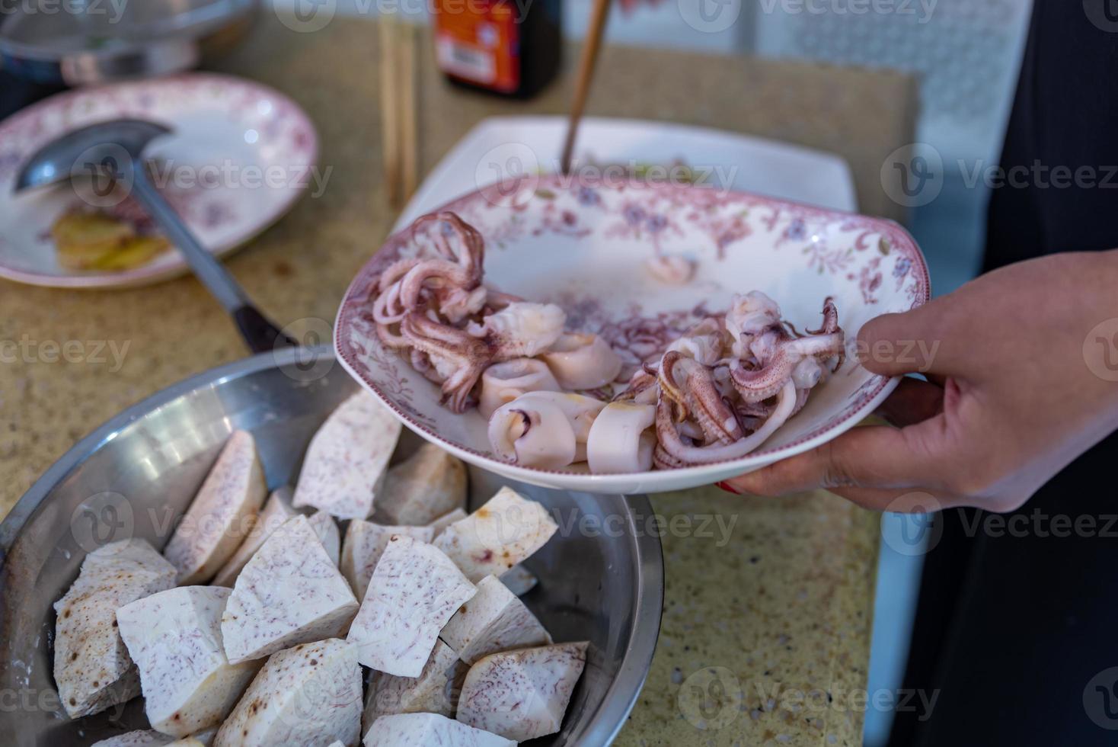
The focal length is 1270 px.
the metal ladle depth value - 58.6cm.
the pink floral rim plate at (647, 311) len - 22.8cm.
